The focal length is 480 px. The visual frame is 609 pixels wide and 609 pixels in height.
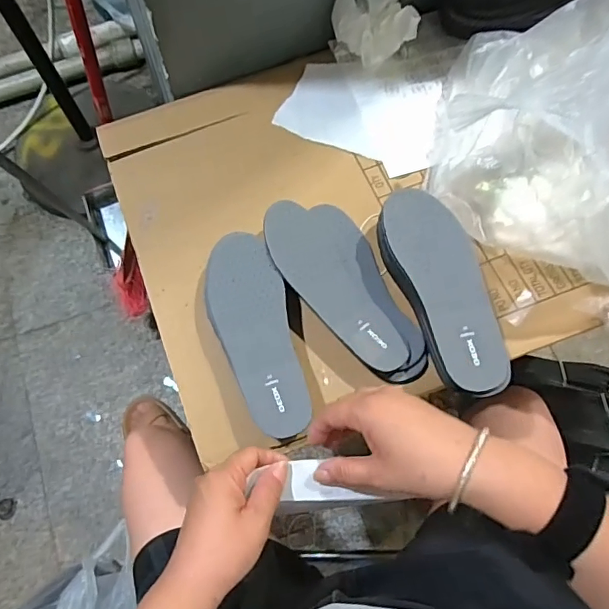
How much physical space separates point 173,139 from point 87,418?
0.679m

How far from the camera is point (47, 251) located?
3.740ft

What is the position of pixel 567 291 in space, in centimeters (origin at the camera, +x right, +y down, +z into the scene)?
(26.0, -1.1, 50.8)

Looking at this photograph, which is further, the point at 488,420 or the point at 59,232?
the point at 59,232

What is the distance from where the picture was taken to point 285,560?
17.14 inches

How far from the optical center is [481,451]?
0.991 feet

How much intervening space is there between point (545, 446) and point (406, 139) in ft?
1.226

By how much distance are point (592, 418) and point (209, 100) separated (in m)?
0.788

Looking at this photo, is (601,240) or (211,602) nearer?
(211,602)

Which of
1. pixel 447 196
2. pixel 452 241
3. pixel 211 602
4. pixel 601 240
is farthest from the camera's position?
pixel 447 196

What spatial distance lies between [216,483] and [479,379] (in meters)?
0.238

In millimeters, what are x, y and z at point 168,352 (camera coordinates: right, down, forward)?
(-137, 49, 468)

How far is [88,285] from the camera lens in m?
1.107

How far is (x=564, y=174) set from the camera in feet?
1.463

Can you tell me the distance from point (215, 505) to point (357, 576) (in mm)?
163

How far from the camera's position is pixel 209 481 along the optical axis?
32.8 cm

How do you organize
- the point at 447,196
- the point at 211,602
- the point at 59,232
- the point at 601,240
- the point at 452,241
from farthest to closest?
the point at 59,232, the point at 447,196, the point at 452,241, the point at 601,240, the point at 211,602

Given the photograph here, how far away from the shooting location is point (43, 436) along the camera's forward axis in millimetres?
974

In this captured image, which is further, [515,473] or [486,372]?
[486,372]

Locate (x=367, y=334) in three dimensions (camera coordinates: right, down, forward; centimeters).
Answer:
(5.8, 2.9, 45.6)

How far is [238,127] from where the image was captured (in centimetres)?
57.1

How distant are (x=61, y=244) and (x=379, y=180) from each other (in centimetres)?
91.3

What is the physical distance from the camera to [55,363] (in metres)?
1.039
